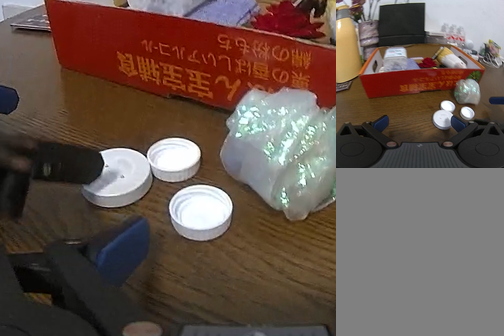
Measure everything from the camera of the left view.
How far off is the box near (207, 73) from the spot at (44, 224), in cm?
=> around 13.7 centimeters
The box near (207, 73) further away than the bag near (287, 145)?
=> yes
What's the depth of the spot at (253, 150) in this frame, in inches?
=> around 6.7 inches
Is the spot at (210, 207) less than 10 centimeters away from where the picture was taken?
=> no
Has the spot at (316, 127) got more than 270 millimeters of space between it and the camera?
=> no
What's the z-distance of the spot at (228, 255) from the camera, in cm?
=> around 17.3 centimeters
